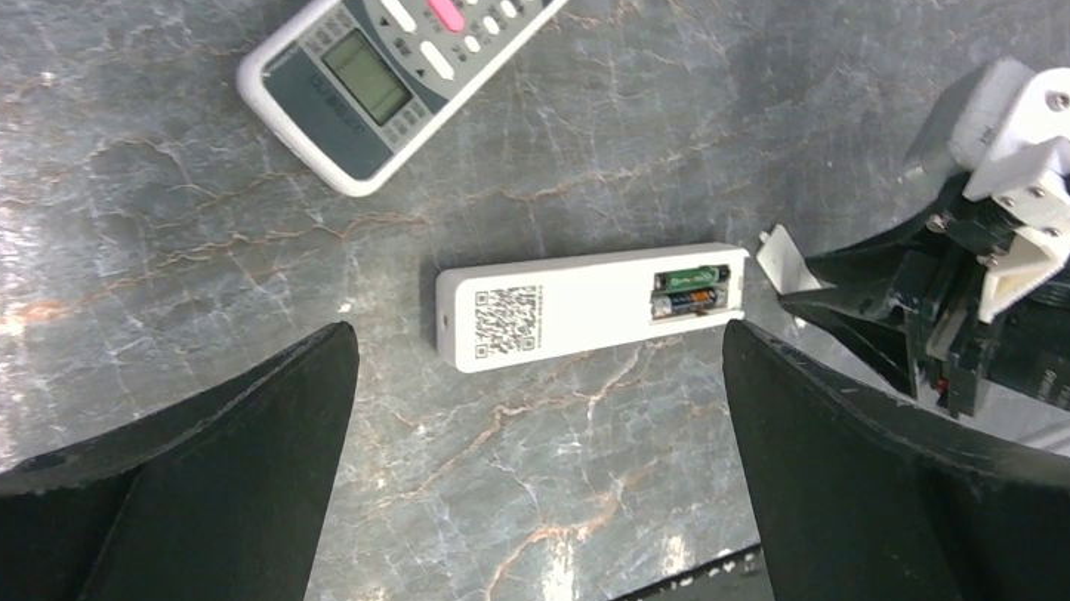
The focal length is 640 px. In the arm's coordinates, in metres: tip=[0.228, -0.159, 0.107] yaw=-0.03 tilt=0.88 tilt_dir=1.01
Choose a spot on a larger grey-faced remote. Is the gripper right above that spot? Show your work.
Larger grey-faced remote: at (419, 40)
Where the gripper would land: (397, 273)
Gap right in the picture ≈ 0.005 m
Gap up in the picture ≈ 0.078 m
Picture right, in the arm's axes = (cos(yaw), sin(yaw)) = (cos(-0.03), sin(-0.03)) = (1.000, -0.030)
Picture up, in the arm's axes = (-sin(yaw), cos(yaw)) = (0.030, 1.000)
Move = gap right * picture right + gap up * picture up = 0.005 * (1.000, -0.030) + 0.078 * (0.030, 1.000) = (0.007, 0.078) m
New position = tip + move = (0.228, -0.159) + (0.007, 0.078) = (0.235, -0.081) m
Distance to move = sqrt(0.007^2 + 0.078^2) = 0.078 m
Lined up (within 0.02 m)? 0.078 >= 0.02, so no
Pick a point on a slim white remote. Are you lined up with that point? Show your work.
Slim white remote: at (558, 321)
Where the gripper would land: (397, 273)
Gap right in the picture ≈ 0.057 m
Gap up in the picture ≈ -0.022 m
Picture right, in the arm's axes = (cos(yaw), sin(yaw)) = (cos(-0.03), sin(-0.03)) = (1.000, -0.030)
Picture up, in the arm's axes = (-sin(yaw), cos(yaw)) = (0.030, 1.000)
Move = gap right * picture right + gap up * picture up = 0.057 * (1.000, -0.030) + (-0.022) * (0.030, 1.000) = (0.056, -0.024) m
New position = tip + move = (0.228, -0.159) + (0.056, -0.024) = (0.284, -0.183) m
Distance to move = sqrt(0.056^2 + (-0.024)^2) = 0.061 m
Lined up (within 0.02 m)? 0.061 >= 0.02, so no
